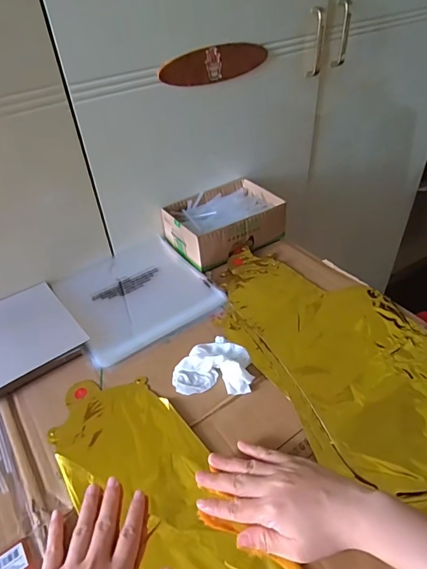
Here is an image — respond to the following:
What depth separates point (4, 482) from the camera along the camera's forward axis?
0.405 meters

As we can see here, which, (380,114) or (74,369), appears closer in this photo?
(74,369)

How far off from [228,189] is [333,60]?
0.308 metres

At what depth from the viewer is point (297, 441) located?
0.422m

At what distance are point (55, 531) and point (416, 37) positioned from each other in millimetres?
1338

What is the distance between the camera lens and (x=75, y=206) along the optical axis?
2.287 feet

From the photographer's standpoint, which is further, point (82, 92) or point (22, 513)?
point (82, 92)

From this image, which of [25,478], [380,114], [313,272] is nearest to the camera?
[25,478]

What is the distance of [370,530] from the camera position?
316mm

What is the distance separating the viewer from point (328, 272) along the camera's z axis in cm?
63.6

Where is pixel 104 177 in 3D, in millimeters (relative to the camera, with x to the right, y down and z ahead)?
(-207, -202, 737)

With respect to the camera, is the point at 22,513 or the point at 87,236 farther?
the point at 87,236

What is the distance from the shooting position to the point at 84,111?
2.217 ft

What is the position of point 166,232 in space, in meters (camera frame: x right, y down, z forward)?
(-0.085, -0.094, 0.708)

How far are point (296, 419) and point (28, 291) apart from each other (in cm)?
44.2

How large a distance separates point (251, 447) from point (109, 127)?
0.590 meters

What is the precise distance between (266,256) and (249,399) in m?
0.282

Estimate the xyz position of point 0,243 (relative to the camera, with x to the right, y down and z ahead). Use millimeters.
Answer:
(-342, -66, 628)

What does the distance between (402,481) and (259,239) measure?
0.419 meters

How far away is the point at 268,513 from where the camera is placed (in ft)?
1.114

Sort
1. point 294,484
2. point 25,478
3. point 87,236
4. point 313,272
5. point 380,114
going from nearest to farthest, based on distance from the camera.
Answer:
point 294,484 → point 25,478 → point 313,272 → point 87,236 → point 380,114

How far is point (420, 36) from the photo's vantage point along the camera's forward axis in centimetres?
105.3

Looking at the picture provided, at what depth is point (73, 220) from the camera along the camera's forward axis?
69.5 centimetres
